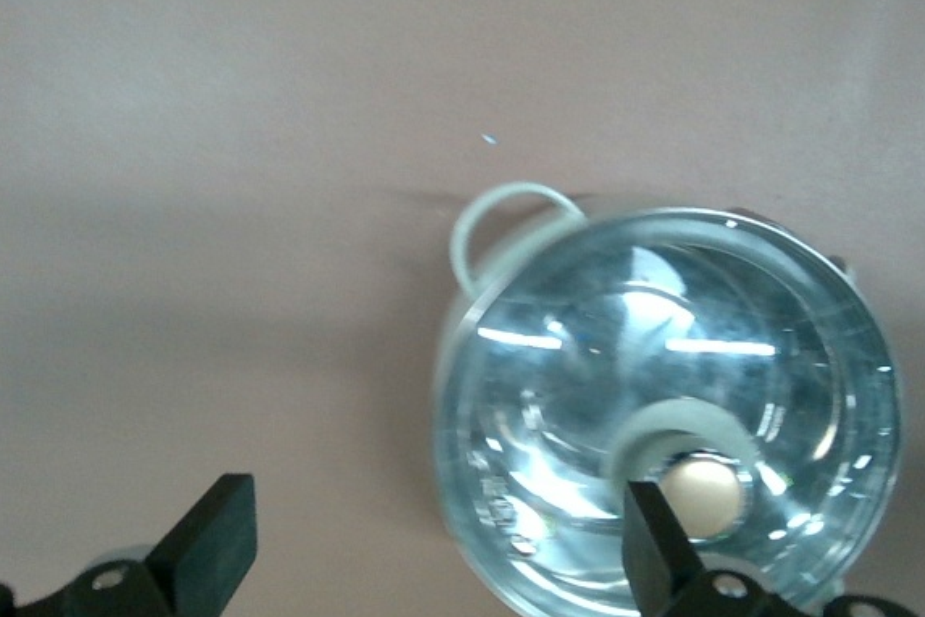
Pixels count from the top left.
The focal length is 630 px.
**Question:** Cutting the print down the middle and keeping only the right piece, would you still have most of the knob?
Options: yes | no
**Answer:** yes

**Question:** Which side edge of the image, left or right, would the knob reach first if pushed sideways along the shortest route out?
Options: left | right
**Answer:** right

